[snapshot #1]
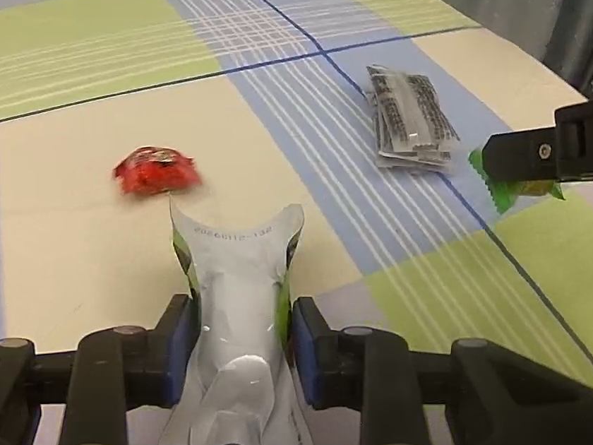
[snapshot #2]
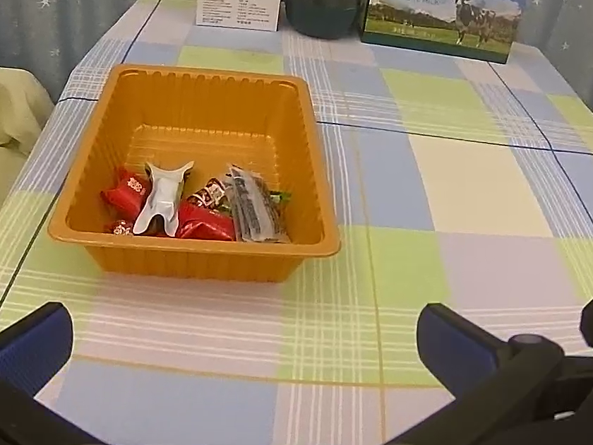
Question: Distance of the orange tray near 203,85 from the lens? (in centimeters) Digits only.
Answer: 57.6

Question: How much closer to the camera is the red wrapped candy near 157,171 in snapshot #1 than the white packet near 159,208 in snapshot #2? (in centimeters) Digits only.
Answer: 21.2

